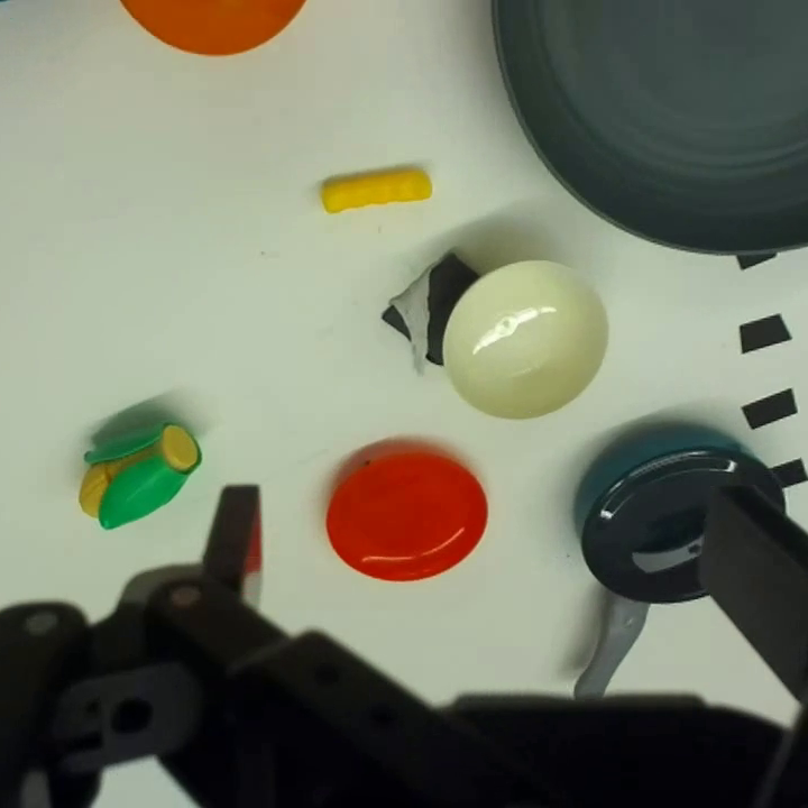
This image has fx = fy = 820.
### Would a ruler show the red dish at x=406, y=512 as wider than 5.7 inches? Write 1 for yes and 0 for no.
0

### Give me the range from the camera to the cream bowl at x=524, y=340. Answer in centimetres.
42 centimetres

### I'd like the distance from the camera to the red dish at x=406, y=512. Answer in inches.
20 inches

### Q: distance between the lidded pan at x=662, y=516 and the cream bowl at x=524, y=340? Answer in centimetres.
14 centimetres

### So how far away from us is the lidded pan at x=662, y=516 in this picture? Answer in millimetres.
472 millimetres

